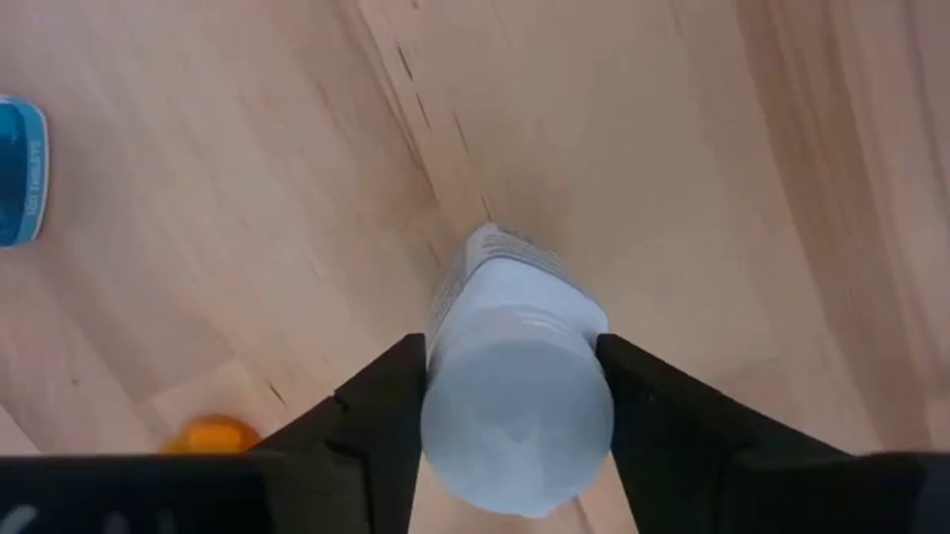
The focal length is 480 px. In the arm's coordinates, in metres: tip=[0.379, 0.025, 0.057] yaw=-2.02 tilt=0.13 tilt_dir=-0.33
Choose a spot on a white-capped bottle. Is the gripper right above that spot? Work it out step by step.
White-capped bottle: pixel (517, 393)
Going straight down, the gripper lands at: (517, 351)
Gap right in the picture ≈ -0.002 m
Gap up in the picture ≈ 0.000 m
Picture right, in the arm's axes = (cos(yaw), sin(yaw)) = (cos(-2.02), sin(-2.02)) = (-0.434, -0.901)
Picture up, in the arm's axes = (-sin(yaw), cos(yaw)) = (0.901, -0.434)
Move = gap right · picture right + gap up · picture up = -0.002 · (-0.434, -0.901) + 0.000 · (0.901, -0.434) = (0.001, 0.002) m
Goal = tip + move = (0.379, 0.025) + (0.001, 0.002) = (0.380, 0.027) m
Distance to move = √(0.001² + 0.002²) = 0.002 m
Lined up (within 0.02 m)? 0.002 < 0.02, so yes
